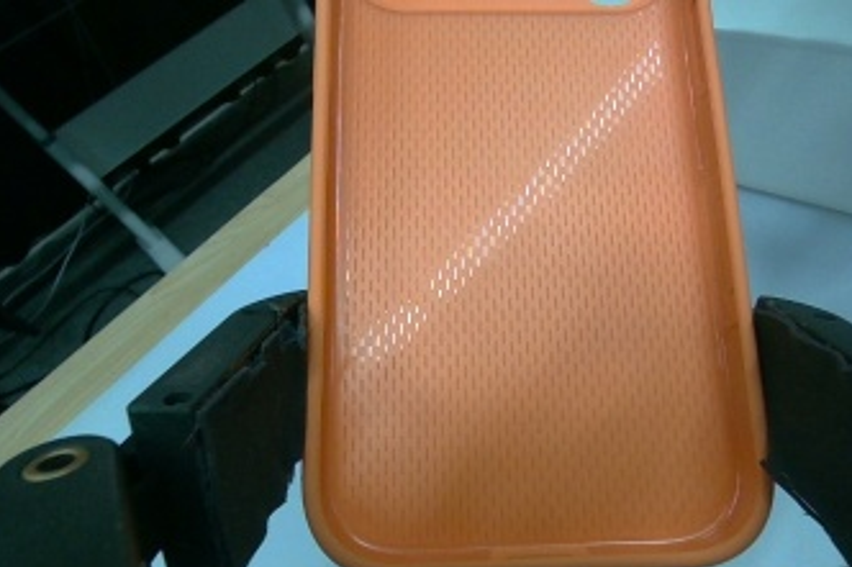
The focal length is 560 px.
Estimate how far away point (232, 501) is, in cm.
6.6
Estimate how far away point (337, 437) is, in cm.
8.6
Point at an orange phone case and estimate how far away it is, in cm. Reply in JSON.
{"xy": [524, 319], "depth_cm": 9.2}
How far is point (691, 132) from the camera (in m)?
0.099
